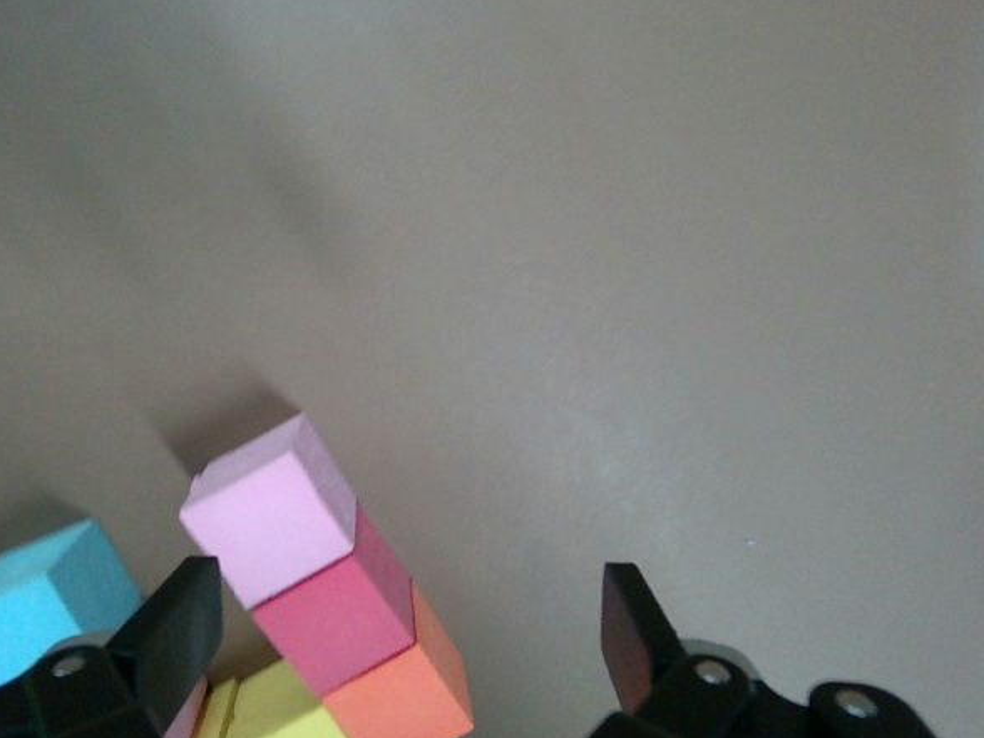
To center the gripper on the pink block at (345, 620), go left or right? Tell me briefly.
Hmm, left.
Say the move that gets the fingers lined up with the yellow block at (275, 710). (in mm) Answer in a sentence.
87 mm to the left and 149 mm down should do it.
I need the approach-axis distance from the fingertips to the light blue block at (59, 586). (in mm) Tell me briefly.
140 mm from the fingertips.
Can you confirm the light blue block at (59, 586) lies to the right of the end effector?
No
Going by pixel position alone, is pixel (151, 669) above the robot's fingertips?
No.
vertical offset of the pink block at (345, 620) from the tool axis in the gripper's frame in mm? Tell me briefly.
85 mm down in the tool frame.
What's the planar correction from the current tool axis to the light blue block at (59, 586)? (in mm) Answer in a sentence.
Move the gripper 180 mm to the left and 64 mm down.
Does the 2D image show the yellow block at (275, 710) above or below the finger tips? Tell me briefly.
In the 2D image, the yellow block at (275, 710) is below the finger tips.
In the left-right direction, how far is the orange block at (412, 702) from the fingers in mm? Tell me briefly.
Approximately 12 mm to the left.
